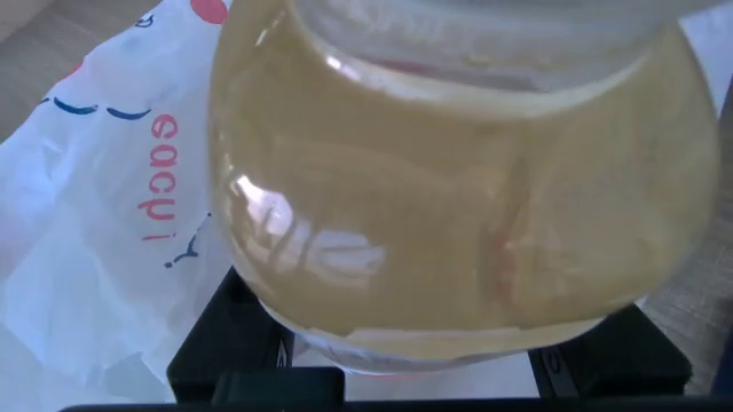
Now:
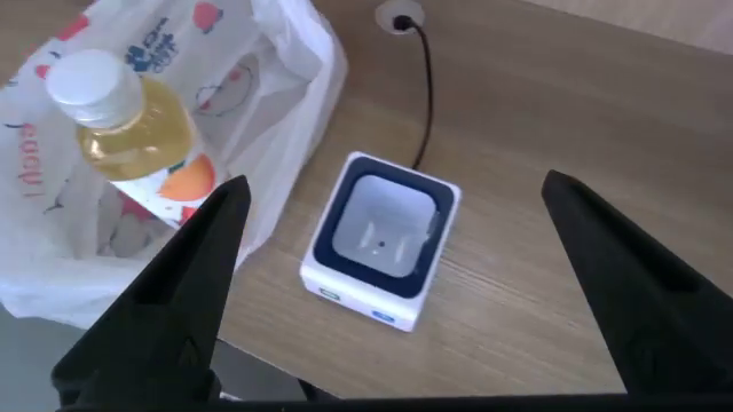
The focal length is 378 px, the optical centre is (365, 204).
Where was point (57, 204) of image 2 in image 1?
[190, 251]
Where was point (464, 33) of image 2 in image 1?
out of view
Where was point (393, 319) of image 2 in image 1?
out of view
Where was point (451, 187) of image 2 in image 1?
out of view
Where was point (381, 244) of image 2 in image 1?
out of view
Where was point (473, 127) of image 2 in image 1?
out of view
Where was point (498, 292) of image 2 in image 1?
out of view
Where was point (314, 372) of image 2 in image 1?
out of view
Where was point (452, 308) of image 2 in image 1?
out of view
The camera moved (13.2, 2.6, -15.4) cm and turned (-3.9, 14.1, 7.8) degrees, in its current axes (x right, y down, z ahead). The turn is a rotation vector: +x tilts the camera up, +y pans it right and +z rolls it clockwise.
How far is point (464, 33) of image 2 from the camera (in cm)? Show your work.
In image 1: out of view, so can't triangulate
Estimated depth ≈ 43.3 cm
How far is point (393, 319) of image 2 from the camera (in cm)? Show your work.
In image 1: out of view, so can't triangulate
Estimated depth ≈ 27.5 cm
